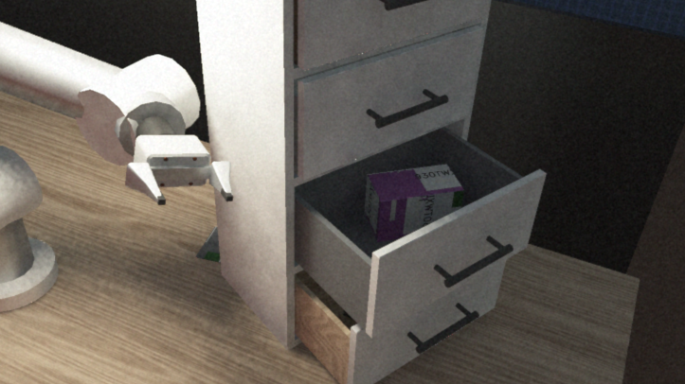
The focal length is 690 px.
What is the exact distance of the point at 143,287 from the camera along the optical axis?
1133 millimetres

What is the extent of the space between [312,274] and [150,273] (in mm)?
362

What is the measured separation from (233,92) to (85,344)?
0.46 metres

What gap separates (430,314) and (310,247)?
0.686 feet

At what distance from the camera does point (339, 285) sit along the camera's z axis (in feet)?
2.87

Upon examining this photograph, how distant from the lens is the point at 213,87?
923 mm

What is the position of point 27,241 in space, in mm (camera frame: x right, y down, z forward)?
(-493, 78, 1096)

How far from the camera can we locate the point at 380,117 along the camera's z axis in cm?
84.0

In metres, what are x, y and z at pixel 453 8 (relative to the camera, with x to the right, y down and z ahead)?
(0.139, -0.231, 0.857)

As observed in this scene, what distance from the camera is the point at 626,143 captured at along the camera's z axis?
1.41 meters

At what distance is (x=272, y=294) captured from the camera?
100.9 cm

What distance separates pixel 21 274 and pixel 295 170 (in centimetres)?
52.2

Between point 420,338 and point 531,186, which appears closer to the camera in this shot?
point 531,186

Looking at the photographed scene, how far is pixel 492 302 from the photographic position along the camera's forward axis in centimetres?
108.6

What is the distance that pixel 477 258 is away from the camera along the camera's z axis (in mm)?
916

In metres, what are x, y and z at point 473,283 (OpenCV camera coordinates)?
(0.193, 0.135, 1.010)

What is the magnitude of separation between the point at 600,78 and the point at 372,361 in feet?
2.56

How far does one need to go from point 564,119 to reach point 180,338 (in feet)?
2.94

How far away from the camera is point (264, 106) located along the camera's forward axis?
82.2 centimetres
